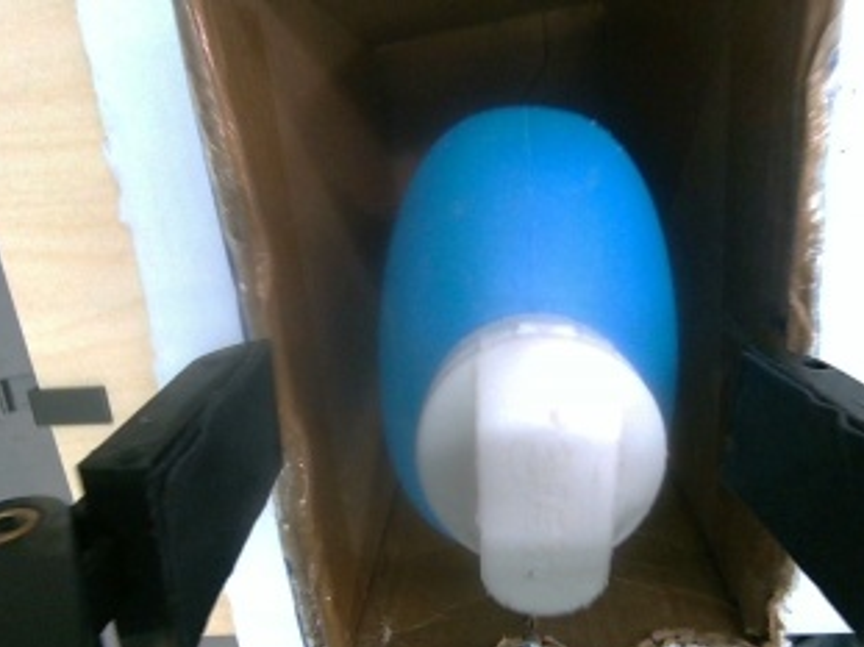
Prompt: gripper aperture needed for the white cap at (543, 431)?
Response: 3.0 cm

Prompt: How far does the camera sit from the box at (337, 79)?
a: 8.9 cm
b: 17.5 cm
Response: b: 17.5 cm

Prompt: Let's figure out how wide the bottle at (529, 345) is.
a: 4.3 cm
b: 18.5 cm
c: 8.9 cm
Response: a: 4.3 cm

